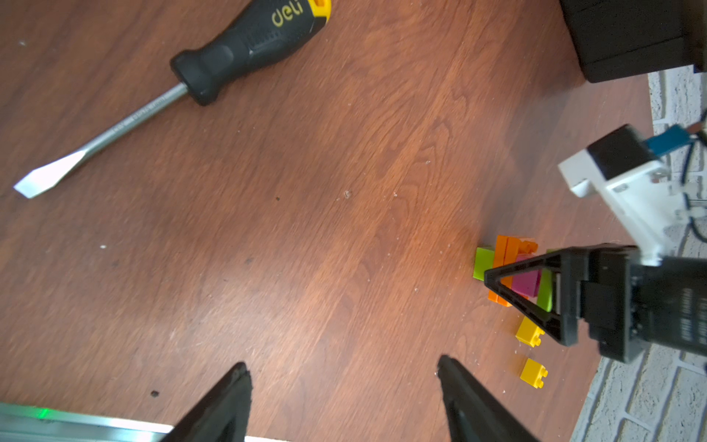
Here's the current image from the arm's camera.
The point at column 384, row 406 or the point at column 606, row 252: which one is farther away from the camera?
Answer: the point at column 384, row 406
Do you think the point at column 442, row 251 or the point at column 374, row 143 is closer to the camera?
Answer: the point at column 374, row 143
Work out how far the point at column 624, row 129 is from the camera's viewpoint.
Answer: 197 millimeters
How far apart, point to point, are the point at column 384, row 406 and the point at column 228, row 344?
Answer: 163 millimeters
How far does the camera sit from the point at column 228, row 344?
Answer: 157 millimeters
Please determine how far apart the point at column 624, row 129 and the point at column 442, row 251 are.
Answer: 167 millimeters
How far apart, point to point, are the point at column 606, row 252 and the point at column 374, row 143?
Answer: 188 millimeters
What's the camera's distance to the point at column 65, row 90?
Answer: 107 millimeters
